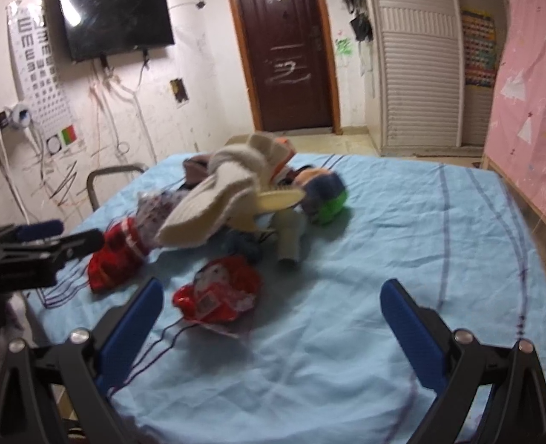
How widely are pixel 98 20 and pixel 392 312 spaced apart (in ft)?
4.854

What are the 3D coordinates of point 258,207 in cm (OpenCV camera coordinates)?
(-1.1, -1.1, 20.5)

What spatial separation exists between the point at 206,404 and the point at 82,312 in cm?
15.9

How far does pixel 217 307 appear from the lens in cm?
15.5

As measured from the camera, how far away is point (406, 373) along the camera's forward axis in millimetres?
124

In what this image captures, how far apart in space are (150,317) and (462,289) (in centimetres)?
20.8

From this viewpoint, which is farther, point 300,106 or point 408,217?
point 300,106

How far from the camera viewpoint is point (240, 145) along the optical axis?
0.767 feet

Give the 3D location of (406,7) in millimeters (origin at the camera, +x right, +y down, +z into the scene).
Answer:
(995, -1555, 1239)

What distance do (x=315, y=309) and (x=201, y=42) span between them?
2.604 m

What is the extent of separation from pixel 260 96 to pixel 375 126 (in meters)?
1.210

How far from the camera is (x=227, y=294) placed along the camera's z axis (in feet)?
0.541

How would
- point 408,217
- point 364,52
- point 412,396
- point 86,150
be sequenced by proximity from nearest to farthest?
point 412,396
point 408,217
point 86,150
point 364,52

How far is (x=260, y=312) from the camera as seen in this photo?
184mm

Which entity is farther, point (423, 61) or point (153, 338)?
point (423, 61)

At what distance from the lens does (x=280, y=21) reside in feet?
6.676

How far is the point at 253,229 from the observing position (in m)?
0.226

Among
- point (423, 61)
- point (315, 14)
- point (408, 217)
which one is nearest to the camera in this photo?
point (408, 217)

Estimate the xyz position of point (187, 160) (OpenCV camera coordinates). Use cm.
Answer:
(-9.2, -6.6, 26.8)

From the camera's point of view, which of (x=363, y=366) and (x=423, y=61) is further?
(x=423, y=61)

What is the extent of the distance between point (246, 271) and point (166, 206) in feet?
0.324

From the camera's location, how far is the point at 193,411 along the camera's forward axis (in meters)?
0.123

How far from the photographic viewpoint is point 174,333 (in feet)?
0.566
